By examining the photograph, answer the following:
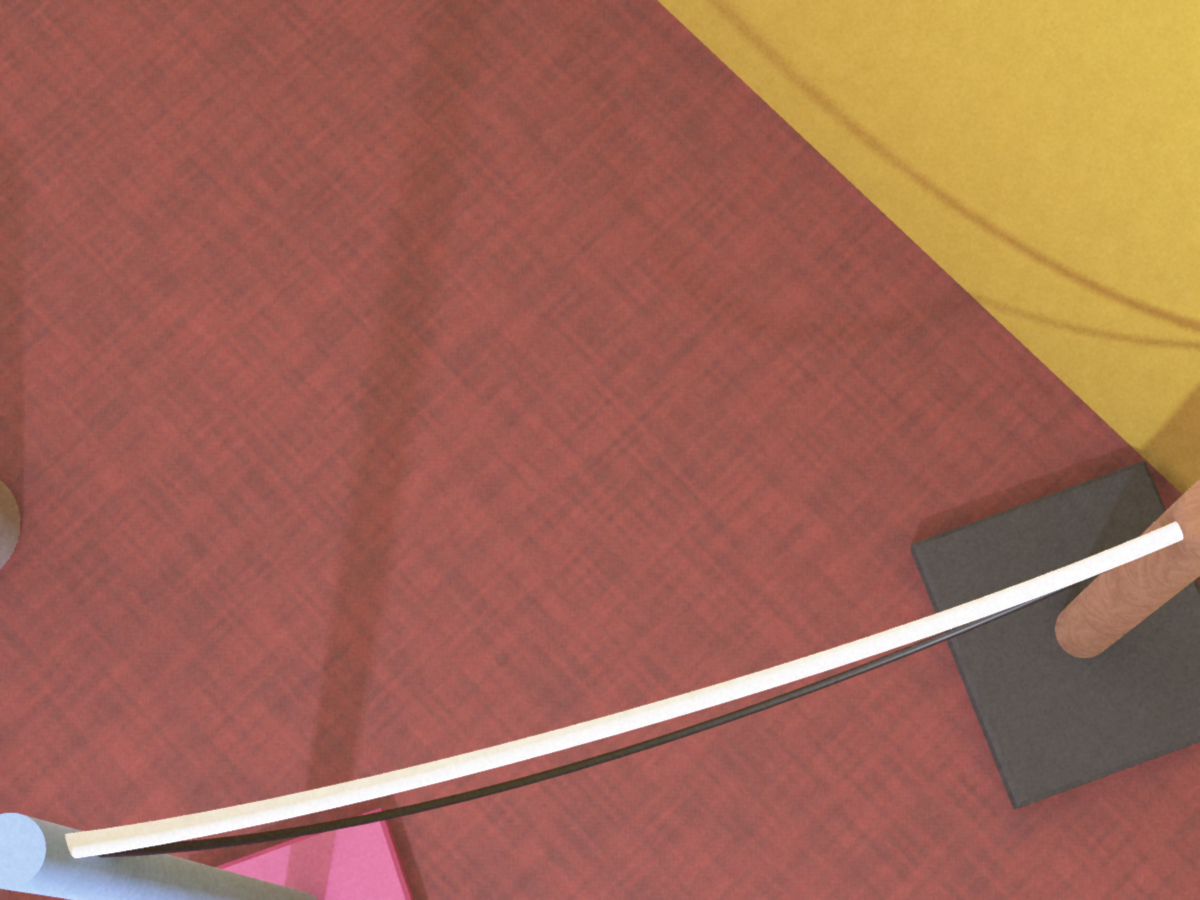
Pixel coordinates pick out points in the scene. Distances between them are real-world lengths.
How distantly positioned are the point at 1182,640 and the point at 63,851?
547mm

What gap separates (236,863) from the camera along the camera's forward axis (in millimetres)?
913

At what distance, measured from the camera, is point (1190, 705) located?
916 mm

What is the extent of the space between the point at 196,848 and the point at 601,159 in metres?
0.474

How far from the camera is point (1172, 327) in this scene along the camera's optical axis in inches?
32.62

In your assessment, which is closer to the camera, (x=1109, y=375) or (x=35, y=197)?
(x=1109, y=375)

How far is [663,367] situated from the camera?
0.973m

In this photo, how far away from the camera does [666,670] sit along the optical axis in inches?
37.05

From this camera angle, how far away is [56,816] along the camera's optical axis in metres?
0.934

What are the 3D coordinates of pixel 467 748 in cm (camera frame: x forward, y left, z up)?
(93.6, 5.6, -12.6)

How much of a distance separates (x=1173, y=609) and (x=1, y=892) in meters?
0.504

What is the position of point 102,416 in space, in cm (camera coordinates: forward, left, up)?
(97.5, 21.9, 1.5)

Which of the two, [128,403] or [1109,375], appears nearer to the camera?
[1109,375]

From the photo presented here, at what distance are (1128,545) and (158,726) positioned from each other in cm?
43.4

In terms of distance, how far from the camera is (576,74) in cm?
100.7

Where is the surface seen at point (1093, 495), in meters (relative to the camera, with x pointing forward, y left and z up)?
(0.938, -0.209, -0.019)

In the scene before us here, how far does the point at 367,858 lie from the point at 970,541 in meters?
0.284

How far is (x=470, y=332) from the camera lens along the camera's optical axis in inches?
38.55

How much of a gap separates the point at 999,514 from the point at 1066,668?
0.070 meters

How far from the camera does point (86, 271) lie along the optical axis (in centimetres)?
99.1
